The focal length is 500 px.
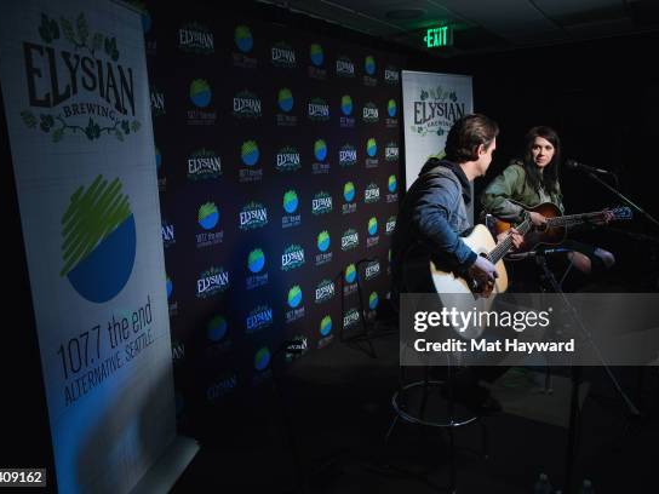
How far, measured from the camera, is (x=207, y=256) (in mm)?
3064

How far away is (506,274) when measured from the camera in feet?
10.3

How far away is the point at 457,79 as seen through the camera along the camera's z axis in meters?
5.48

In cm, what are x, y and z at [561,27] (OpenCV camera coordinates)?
(227, -215, 488)

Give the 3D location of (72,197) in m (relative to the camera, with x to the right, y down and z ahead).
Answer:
(-0.92, -0.18, 1.80)

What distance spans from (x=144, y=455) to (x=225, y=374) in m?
0.91

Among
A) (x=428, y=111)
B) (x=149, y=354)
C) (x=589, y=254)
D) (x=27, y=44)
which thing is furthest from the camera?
(x=428, y=111)

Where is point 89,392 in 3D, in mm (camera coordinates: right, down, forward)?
(-915, 555, 1909)

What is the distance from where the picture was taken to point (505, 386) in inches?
134

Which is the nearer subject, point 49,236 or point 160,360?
point 49,236

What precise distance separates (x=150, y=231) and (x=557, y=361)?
9.69 ft

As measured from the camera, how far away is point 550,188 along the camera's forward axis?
3.70 m

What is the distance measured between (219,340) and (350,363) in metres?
1.18

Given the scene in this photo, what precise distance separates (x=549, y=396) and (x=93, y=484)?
8.82 ft

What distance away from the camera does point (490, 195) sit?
3.59 metres

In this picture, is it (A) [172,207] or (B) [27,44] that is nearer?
(B) [27,44]

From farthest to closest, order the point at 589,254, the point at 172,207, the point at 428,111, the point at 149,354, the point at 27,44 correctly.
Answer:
the point at 428,111 → the point at 589,254 → the point at 172,207 → the point at 149,354 → the point at 27,44

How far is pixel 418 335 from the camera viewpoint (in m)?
2.55

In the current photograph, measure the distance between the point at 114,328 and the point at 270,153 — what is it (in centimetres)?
181

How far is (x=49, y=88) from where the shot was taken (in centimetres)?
170

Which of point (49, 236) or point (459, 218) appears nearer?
point (49, 236)

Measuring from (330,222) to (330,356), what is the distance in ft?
3.66

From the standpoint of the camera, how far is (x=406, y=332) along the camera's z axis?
2.64 m
